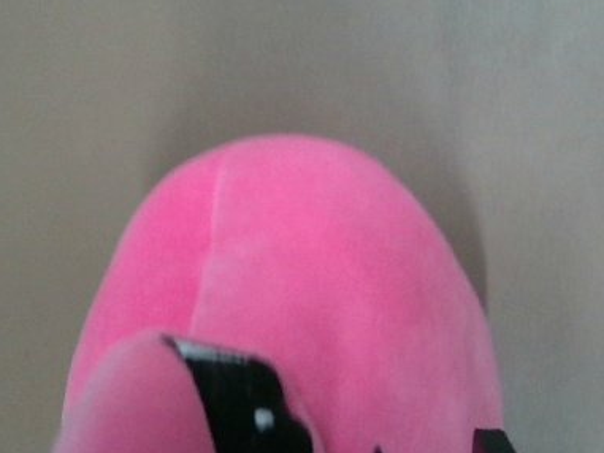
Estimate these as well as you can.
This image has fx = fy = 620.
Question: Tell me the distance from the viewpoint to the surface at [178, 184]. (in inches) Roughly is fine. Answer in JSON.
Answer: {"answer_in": 8}

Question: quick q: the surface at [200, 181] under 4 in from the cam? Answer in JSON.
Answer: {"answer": false}

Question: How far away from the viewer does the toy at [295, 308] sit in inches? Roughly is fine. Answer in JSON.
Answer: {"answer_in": 6}

